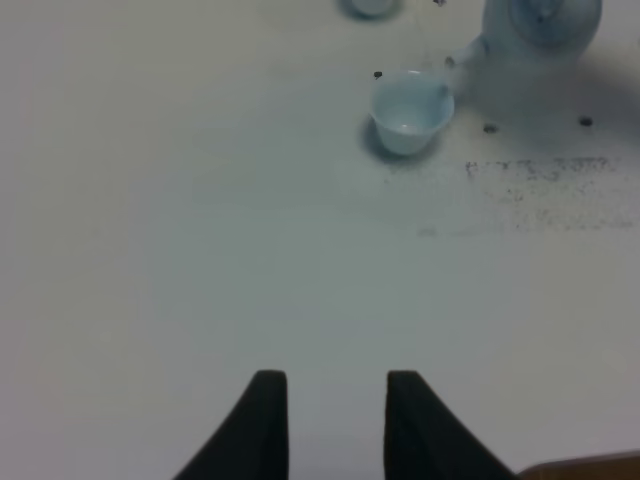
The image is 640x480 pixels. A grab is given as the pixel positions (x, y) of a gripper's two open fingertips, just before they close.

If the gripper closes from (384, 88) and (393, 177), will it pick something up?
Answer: Yes

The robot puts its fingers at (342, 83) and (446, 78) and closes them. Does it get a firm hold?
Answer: No

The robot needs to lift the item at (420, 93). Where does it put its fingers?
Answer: [[350, 121], [460, 139]]

